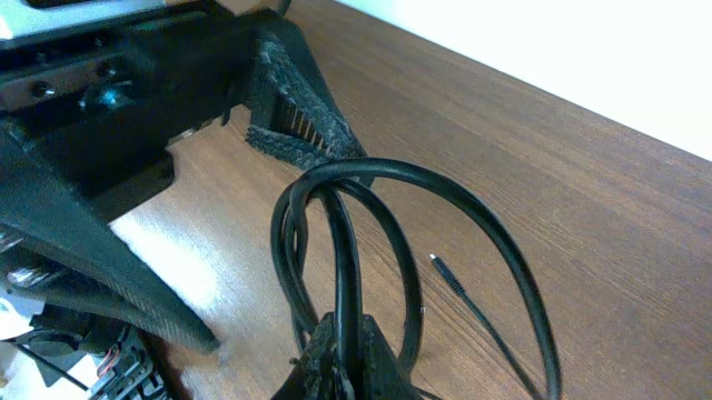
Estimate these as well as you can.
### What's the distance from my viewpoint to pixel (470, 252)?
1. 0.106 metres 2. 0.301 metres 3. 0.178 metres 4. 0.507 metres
4.

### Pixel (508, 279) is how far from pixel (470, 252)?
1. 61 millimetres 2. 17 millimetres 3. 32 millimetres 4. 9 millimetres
1.

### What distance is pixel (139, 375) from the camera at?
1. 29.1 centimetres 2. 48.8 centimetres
2.

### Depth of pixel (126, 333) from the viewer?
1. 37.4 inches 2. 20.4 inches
2.

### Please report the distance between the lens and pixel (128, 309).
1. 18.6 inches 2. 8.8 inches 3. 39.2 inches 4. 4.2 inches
4.

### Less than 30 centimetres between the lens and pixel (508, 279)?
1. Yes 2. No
2.

